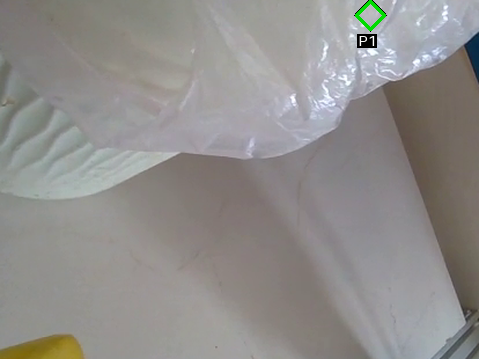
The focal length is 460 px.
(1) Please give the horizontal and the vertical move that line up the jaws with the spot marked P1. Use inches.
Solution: Translate 0.9 inches to the right and 2.4 inches up.
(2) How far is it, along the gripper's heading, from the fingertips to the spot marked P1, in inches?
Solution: Approx. 2.4 inches.
